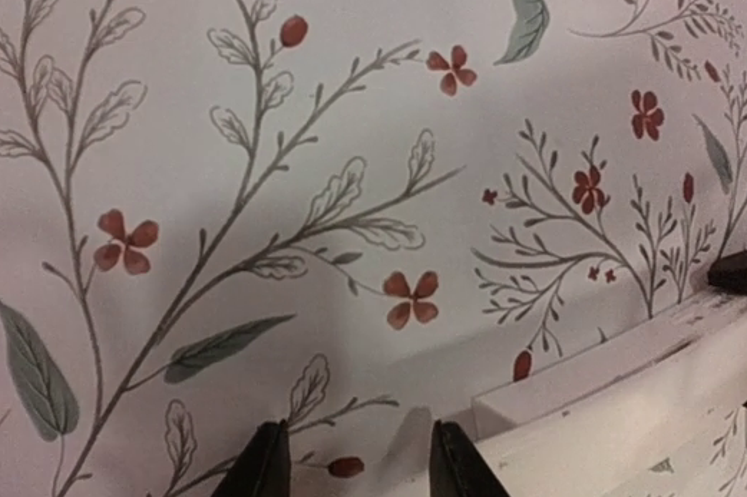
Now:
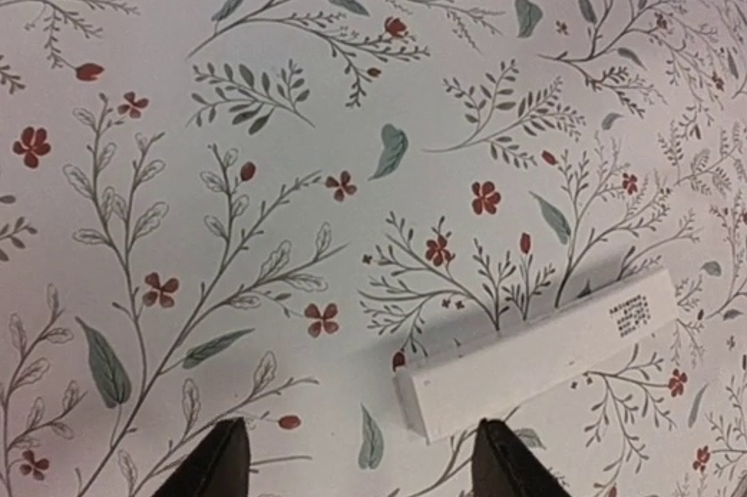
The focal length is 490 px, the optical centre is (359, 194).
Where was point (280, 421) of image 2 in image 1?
[331, 467]
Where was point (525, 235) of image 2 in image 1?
[688, 176]
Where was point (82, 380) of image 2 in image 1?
[1, 393]
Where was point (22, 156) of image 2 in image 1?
out of view
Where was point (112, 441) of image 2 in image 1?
[55, 490]
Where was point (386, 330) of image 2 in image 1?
[510, 315]
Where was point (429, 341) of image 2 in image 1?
[567, 333]
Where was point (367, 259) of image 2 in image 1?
[490, 197]
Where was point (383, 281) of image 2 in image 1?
[512, 235]
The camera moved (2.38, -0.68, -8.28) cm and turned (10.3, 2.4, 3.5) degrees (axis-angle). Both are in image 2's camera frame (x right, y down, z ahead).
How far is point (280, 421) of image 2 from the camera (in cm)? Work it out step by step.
In image 1: (331, 467)
Lens distortion: too large to triangulate
Estimated depth ≈ 16.8 cm
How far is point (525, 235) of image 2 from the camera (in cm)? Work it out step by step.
In image 1: (688, 176)
Lens distortion: too large to triangulate
Estimated depth ≈ 22.2 cm
